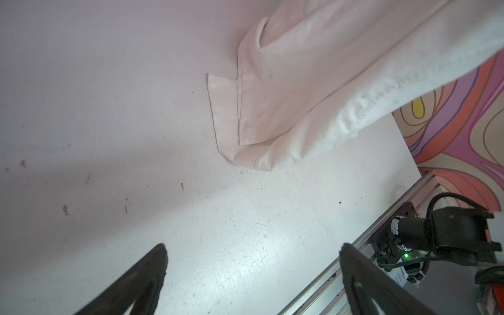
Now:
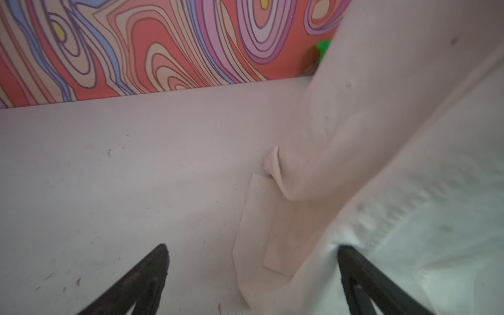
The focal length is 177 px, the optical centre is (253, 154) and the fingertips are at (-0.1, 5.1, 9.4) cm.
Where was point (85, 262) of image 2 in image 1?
[23, 146]
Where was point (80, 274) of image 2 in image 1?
[23, 156]
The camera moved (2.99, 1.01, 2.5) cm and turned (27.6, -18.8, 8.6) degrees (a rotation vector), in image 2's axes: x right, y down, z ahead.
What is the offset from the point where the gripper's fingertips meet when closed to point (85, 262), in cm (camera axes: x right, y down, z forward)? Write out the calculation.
Match in image 1: (23, 146)
Lens distortion: small
Corrected for the turn = (23, 146) rotated by (-27.6, 18.8, -8.6) degrees = (125, 252)
Parallax in x = 125 - 85 = 40 px
Pixels from centre = 125 - 253 = -128 px
Depth = (focal length * move right - pixels from centre * move ahead) / parallax = (177 * 2.99 - (-128) * 2.5) / 40 = (529.23 - (-320)) / 40 = 849.23 / 40 = 21.2 cm
Right of the camera ~ -20.3 cm
Down from the camera ~ 12.2 cm
Offset = (right, down, depth) - fingertips = (-20.3, 12.2, 21.2) - (-0.1, 5.1, 9.4) = (-20.2, 7.1, 11.8) cm
Would closing now pinch that exact spot? no
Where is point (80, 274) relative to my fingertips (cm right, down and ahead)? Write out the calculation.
Match in image 1: (23, 156)
Lens distortion: small
Corrected for the turn = (23, 156) rotated by (-27.6, 18.8, -8.6) degrees = (123, 262)
Parallax in x = 123 - 80 = 43 px
Pixels from centre = 123 - 253 = -130 px
Depth = (focal length * move right - pixels from centre * move ahead) / parallax = (177 * 2.99 - (-130) * 2.5) / 43 = (529.23 - (-325)) / 43 = 854.23 / 43 = 19.9 cm
Right of the camera ~ -19.5 cm
Down from the camera ~ 12.7 cm
Offset = (right, down, depth) - fingertips = (-19.5, 12.7, 19.9) - (-0.1, 5.1, 9.4) = (-19.4, 7.6, 10.5) cm
Would closing now pinch that exact spot? no
